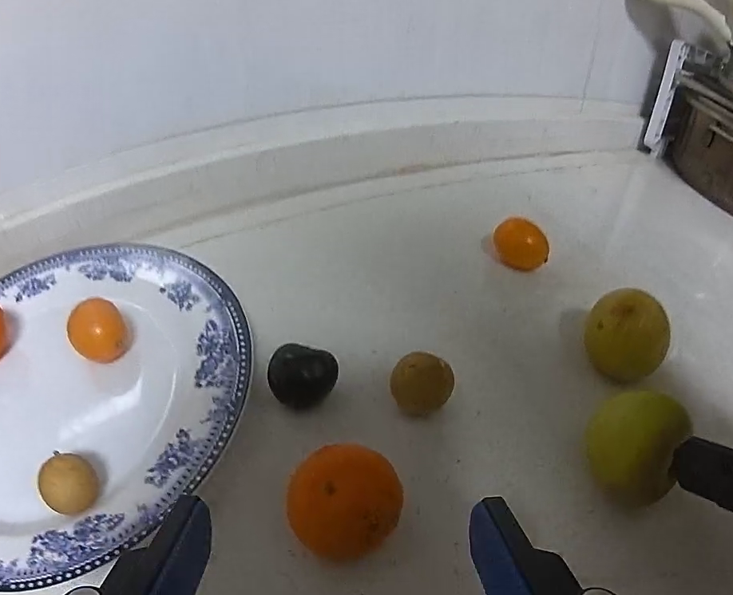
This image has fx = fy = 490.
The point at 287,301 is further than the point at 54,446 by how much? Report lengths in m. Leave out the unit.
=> 0.090
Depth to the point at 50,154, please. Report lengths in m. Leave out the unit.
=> 0.264
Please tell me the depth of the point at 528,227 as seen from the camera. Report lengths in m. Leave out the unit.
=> 0.305
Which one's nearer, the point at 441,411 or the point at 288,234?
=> point at 441,411
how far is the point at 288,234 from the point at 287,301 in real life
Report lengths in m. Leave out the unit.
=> 0.069
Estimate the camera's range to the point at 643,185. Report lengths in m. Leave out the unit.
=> 0.476
